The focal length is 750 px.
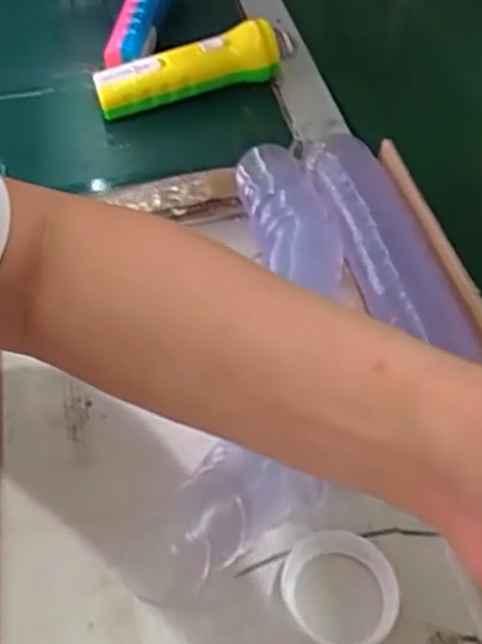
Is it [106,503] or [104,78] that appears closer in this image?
[106,503]

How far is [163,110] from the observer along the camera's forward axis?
64.5cm

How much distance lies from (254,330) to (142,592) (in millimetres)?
199

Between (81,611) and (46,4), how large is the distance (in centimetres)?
66.8

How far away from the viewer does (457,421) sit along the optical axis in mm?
204

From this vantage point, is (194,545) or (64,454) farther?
(64,454)

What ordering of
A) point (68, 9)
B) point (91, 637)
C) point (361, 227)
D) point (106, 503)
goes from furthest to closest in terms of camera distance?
point (68, 9) > point (361, 227) > point (106, 503) > point (91, 637)

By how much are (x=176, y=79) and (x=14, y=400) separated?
314 millimetres

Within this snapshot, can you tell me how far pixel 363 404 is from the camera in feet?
0.732

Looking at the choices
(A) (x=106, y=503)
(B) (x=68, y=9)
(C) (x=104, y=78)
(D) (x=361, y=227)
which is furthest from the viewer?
(B) (x=68, y=9)

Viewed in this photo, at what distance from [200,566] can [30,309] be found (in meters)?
0.168

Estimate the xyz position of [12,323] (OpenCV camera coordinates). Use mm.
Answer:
(-100, 1, 322)

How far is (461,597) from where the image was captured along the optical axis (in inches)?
15.07

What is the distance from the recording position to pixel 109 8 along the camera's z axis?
79.4 cm

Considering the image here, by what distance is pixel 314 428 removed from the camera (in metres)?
0.239

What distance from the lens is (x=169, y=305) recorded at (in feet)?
0.927

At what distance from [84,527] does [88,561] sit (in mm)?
19

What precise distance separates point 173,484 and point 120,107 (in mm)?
333

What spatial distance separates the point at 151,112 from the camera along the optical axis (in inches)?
25.29

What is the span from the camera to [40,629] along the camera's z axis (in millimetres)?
382

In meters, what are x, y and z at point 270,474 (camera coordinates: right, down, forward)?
(0.014, 0.078, 0.405)

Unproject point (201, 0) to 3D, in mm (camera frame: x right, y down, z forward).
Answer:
(-40, -328, 736)

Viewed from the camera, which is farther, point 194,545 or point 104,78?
point 104,78
